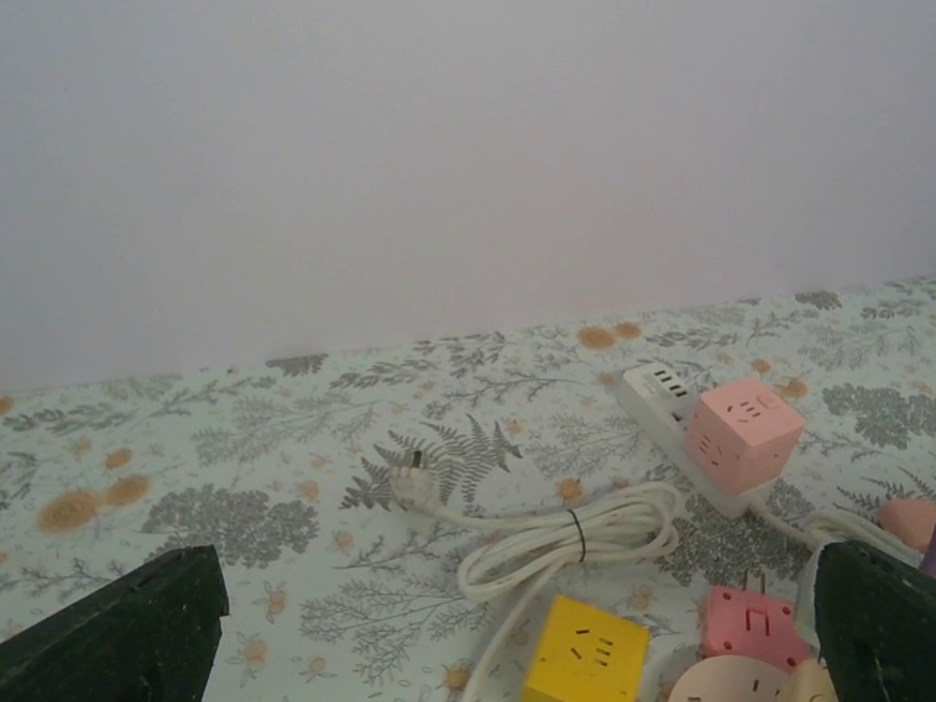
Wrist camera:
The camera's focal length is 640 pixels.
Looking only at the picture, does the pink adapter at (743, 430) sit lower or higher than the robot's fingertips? Higher.
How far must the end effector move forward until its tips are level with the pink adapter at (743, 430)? 32.0 centimetres.
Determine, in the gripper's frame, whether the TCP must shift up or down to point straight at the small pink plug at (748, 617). Down.
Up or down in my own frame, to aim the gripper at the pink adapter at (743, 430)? Down.
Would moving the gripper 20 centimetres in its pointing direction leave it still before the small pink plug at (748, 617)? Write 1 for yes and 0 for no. 1
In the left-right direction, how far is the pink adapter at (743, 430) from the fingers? Right 16.8 centimetres.
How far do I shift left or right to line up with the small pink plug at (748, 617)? Right 16.1 centimetres.
